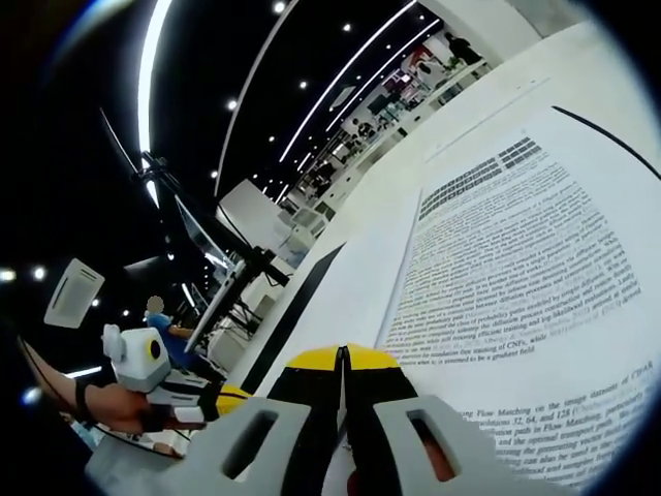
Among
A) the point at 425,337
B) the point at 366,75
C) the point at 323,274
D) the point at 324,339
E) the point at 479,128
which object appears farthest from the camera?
the point at 366,75

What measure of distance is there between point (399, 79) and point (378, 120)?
1.288 meters

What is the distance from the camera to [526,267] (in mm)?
71

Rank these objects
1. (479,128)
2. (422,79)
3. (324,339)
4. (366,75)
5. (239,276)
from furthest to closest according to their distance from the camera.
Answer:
(366,75) → (422,79) → (239,276) → (479,128) → (324,339)

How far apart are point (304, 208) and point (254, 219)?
1686 millimetres

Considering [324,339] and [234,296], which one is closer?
[324,339]

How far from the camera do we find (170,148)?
222.4 centimetres

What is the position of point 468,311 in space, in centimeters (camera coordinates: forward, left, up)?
(8.6, -6.0, -2.7)

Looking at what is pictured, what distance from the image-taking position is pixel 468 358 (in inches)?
2.74

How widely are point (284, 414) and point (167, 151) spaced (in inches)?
143.25

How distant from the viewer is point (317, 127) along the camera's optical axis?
5262 millimetres

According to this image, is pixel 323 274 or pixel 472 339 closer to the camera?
pixel 472 339

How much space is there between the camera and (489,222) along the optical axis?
0.110 meters

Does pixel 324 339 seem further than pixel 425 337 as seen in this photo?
Yes

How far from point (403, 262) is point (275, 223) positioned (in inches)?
179.61

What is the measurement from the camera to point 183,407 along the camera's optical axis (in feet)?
0.455

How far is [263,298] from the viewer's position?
188.7cm

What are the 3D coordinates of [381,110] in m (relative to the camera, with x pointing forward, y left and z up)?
(4.550, -1.076, 3.579)

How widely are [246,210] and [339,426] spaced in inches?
191.49

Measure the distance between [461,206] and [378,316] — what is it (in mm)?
106

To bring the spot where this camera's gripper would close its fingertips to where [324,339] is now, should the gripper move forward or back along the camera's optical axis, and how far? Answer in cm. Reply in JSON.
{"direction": "forward", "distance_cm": 6.1}

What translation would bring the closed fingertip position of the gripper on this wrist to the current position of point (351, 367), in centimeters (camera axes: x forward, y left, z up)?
(-3.9, -0.2, 1.2)

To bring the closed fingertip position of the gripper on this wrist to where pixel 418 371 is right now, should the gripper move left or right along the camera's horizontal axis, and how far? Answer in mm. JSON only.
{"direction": "right", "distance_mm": 33}

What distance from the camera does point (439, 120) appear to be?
52.3cm

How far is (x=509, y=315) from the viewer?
0.214 feet

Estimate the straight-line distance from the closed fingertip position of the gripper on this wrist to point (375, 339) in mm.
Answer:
21

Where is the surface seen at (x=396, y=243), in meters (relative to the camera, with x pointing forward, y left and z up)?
(0.206, -0.056, 0.010)
